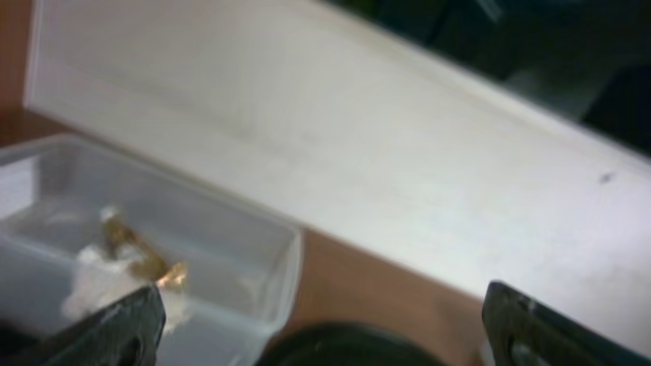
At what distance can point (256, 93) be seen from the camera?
59.8 centimetres

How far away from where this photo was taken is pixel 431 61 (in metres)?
0.56

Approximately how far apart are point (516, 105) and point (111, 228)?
64.3cm

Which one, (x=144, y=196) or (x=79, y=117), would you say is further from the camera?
(x=79, y=117)

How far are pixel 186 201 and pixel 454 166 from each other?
466 millimetres

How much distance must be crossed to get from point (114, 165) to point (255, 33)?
31.6cm

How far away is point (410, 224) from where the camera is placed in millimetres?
668

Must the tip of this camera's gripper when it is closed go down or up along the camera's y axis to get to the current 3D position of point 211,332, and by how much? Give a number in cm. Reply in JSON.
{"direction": "down", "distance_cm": 9.2}

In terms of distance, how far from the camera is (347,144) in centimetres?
62.0

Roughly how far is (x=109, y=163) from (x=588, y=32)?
806mm

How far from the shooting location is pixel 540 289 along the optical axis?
27.55 inches

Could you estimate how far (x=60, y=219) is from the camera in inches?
15.93

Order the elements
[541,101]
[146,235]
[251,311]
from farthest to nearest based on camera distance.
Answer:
[541,101] → [146,235] → [251,311]

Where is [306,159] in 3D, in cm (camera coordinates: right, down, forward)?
(-3.8, -4.8, 63.6)

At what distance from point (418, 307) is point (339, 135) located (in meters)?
0.34

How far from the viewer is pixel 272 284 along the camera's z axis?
0.46 metres

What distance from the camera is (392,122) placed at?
1.967 ft

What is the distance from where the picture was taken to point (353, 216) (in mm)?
671

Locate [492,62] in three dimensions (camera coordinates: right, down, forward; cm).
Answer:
(31.3, -22.9, 61.7)

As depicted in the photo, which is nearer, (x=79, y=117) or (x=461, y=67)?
(x=461, y=67)

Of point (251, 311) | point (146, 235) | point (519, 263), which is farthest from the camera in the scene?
point (519, 263)

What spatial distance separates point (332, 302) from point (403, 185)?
26.7 centimetres

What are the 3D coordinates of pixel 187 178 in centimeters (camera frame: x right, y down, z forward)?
(-26.6, -1.0, 63.0)

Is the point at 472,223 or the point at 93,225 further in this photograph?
the point at 472,223

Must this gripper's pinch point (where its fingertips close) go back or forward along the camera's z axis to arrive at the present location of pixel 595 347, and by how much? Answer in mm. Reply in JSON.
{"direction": "back", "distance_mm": 36}

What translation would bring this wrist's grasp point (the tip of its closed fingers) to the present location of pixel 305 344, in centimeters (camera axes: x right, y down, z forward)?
(-2.4, 16.0, 30.2)

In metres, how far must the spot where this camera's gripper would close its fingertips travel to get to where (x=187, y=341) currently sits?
0.25
